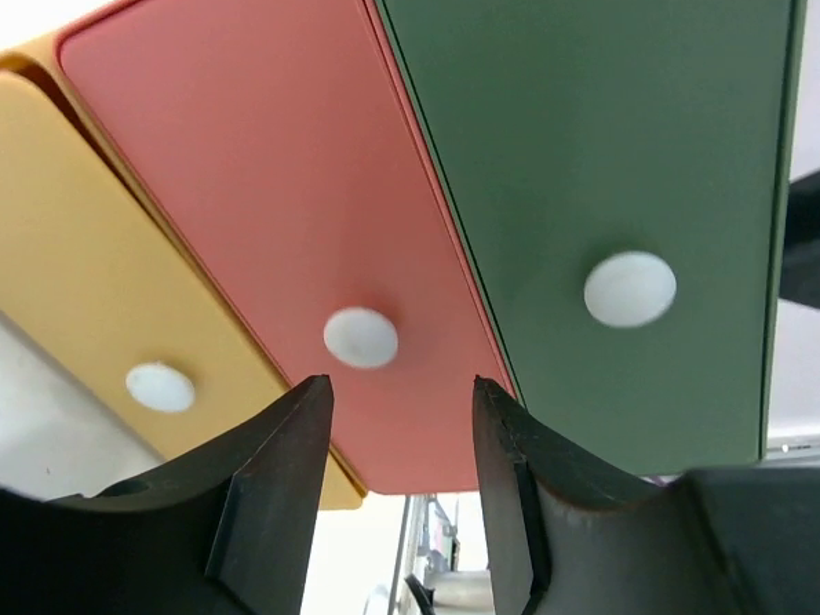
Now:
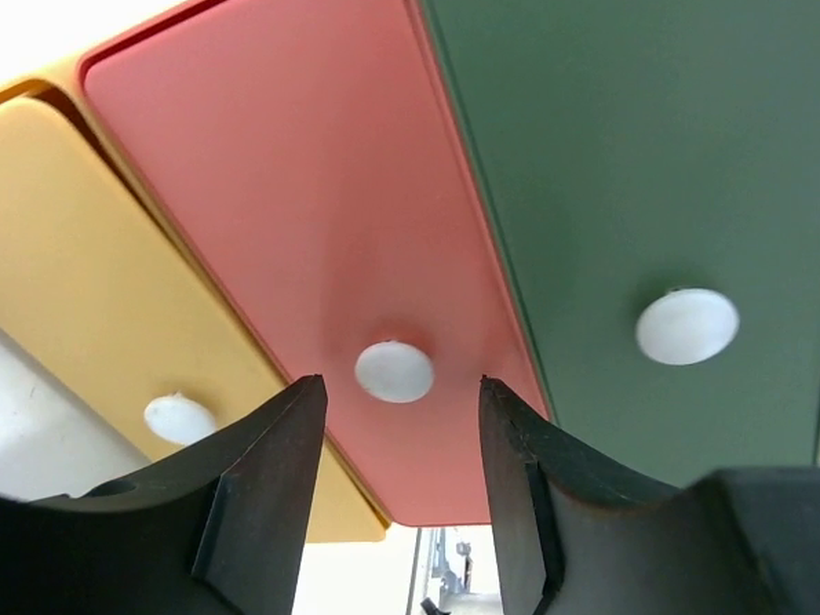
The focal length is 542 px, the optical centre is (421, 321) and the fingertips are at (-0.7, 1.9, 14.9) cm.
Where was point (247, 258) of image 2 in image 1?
[223, 233]
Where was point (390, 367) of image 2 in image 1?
[357, 332]
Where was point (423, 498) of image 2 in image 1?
[396, 465]
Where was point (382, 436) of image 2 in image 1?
[354, 403]
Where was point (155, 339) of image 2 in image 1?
[135, 310]
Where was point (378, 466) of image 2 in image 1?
[352, 434]
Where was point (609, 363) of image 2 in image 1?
[562, 326]
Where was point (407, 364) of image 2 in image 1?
[372, 329]
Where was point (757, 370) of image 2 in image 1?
[699, 332]
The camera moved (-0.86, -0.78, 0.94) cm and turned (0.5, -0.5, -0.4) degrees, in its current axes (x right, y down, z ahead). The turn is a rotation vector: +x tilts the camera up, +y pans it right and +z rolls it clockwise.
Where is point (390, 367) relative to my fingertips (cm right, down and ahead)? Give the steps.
Match in image 1: (357, 332)
Lens distortion: small
Without the rotation = (357, 332) rotated by (-0.5, 0.5, 0.4) degrees = (362, 336)
Shift in y = 336 - 367 = -31 px
Pixels from centre = 336 - 321 = 15 px
Depth = (focal length * move down - pixels from centre * move ahead) / shift = (542 * (-0.78) - 15 * 0.94) / (-31) = (-422.76 - 14.1) / (-31) = -436.86 / (-31) = 14.1 cm
Right of the camera = (x - centre x) * depth / focal length = (390 - 421) * 14.1 / 542 = -0.8 cm
Down from the camera = (y - centre y) * depth / focal length = (367 - 321) * 14.1 / 542 = 1.2 cm
From the fingertips = (right, down, depth) - fingertips = (-0.8, 1.2, 14.1) - (-0.7, 1.9, 14.9) = (-0.1, -0.7, -0.8) cm
Between the fingers? maybe
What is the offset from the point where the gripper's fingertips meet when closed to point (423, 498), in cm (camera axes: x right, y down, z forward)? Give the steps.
Match in image 1: (396, 465)
Lens distortion: small
Without the rotation = (396, 465) rotated by (-0.5, 0.5, 0.4) degrees = (400, 470)
Shift in y = 470 - 498 = -28 px
Pixels from centre = 470 - 321 = 149 px
Depth = (focal length * move down - pixels from centre * move ahead) / shift = (542 * (-0.78) - 149 * 0.94) / (-28) = (-422.76 - 140.06) / (-28) = -562.82 / (-28) = 20.1 cm
Right of the camera = (x - centre x) * depth / focal length = (423 - 421) * 20.1 / 542 = 0.1 cm
Down from the camera = (y - centre y) * depth / focal length = (498 - 321) * 20.1 / 542 = 6.6 cm
From the fingertips = (right, down, depth) - fingertips = (0.1, 6.6, 20.1) - (-0.7, 1.9, 14.9) = (0.8, 4.7, 5.2) cm
Between the fingers? no
